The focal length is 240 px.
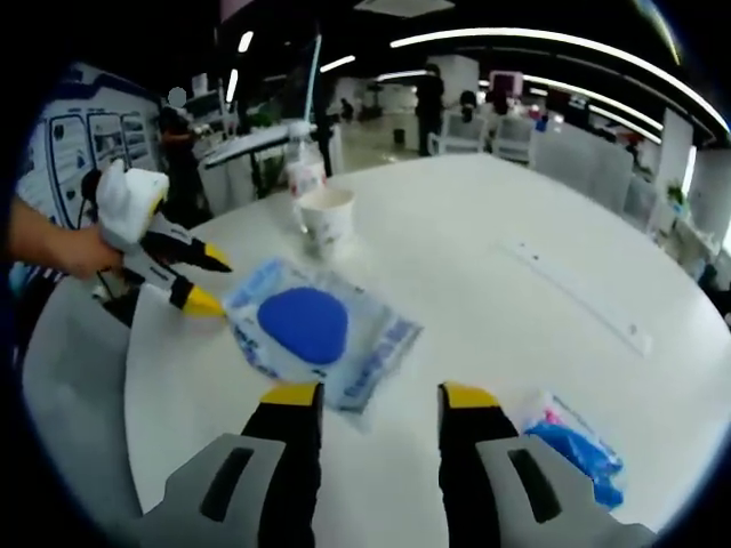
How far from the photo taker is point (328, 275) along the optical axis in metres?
0.28

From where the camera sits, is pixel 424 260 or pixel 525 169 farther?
pixel 525 169

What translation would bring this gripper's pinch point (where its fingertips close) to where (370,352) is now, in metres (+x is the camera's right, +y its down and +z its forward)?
(-0.016, 0.010, 0.078)

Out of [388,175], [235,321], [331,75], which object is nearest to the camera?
[235,321]

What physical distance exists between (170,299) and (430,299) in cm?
27.3

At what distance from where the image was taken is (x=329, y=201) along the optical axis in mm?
311

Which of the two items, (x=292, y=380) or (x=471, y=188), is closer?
(x=292, y=380)

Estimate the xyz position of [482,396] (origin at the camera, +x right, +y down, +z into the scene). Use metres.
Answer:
(0.045, 0.051, 0.087)

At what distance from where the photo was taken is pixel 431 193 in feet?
1.58

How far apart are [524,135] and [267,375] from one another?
297.8 centimetres

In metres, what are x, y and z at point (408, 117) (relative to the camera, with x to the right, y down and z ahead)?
(0.601, -3.018, 3.788)

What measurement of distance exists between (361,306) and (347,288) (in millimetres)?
30

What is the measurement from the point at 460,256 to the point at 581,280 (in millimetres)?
200

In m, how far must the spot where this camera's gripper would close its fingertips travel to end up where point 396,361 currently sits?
0.08

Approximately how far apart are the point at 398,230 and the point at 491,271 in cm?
15.5

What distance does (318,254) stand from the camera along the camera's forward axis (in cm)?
31.4

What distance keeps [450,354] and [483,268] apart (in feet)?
0.46

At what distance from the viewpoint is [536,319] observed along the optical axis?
226 mm

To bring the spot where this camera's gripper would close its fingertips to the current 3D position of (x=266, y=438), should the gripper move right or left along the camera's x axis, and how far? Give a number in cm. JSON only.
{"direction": "left", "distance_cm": 4.7}

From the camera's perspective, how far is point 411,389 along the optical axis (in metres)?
0.18

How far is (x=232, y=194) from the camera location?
1469 mm

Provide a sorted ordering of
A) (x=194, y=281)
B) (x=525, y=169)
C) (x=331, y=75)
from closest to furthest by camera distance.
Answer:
(x=194, y=281)
(x=525, y=169)
(x=331, y=75)

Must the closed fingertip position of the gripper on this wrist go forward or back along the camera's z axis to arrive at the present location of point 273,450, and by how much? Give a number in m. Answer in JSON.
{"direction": "back", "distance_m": 0.073}

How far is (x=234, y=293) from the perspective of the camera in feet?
0.86

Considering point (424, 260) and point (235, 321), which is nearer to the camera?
point (235, 321)

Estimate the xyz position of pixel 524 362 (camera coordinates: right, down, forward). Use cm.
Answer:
(14.1, 8.1, 18.9)

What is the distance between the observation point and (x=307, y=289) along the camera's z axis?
0.26 metres
